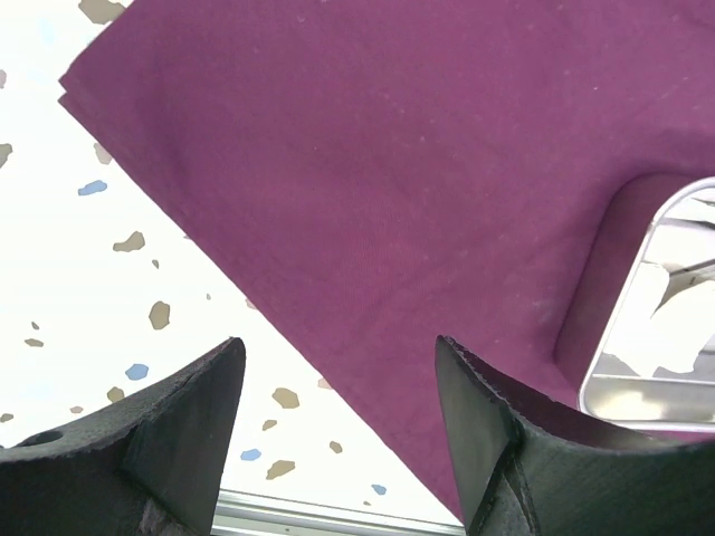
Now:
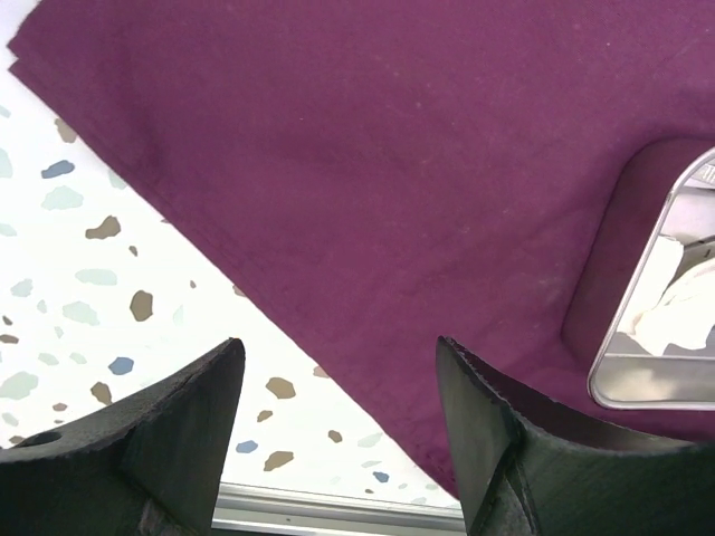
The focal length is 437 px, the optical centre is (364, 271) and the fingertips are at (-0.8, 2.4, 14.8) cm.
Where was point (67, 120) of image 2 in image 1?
[105, 144]
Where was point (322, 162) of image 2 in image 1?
[332, 188]
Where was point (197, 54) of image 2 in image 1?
[224, 89]
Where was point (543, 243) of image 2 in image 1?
[536, 268]
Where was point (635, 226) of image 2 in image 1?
[621, 253]
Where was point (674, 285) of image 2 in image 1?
[660, 309]
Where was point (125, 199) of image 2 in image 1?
[152, 216]
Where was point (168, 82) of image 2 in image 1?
[197, 114]
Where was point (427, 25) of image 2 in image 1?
[431, 68]
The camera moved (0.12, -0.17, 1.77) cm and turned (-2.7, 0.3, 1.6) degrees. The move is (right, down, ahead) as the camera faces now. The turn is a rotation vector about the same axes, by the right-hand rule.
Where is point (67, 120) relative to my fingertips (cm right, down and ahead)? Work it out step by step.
Same point in image 1: (105, 144)
Lens distortion: small
Corrected for the turn = (105, 144) rotated by (2.7, -0.3, -1.6) degrees = (94, 128)
Disparity in x = 94 - 67 = 27 px
Pixels from centre = 94 - 364 = -270 px
Depth = (focal length * move right - pixels from centre * move ahead) / disparity = (437 * 0.12 - (-270) * 1.77) / 27 = (52.44 - (-477.9)) / 27 = 530.34 / 27 = 19.6 cm
Right of the camera ≈ -13.5 cm
Down from the camera ≈ -6.9 cm
From the fingertips = (right, down, depth) - fingertips = (-13.5, -6.9, 19.6) - (-0.8, 2.4, 14.8) = (-12.7, -9.3, 4.8) cm
Between the fingers? no
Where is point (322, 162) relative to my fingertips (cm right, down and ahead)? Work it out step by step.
Same point in image 1: (332, 188)
Lens distortion: small
Corrected for the turn = (332, 188) rotated by (2.7, -0.3, -1.6) degrees = (327, 167)
Disparity in x = 327 - 322 = 5 px, too small to triangulate
Estimated depth ≈ 21.8 cm
Right of the camera = (x - centre x) * depth / focal length = (322 - 364) * 21.8 / 437 = -2.1 cm
Down from the camera = (y - centre y) * depth / focal length = (162 - 271) * 21.8 / 437 = -5.4 cm
From the fingertips = (right, down, depth) - fingertips = (-2.1, -5.4, 21.8) - (-0.8, 2.4, 14.8) = (-1.3, -7.8, 7.0) cm
Between the fingers? no
